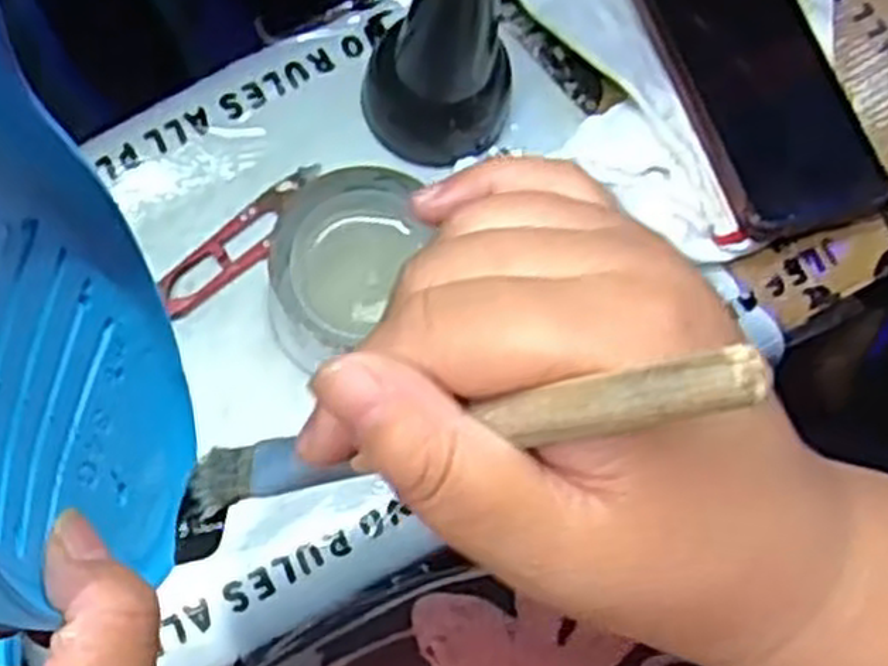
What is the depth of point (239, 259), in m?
0.475
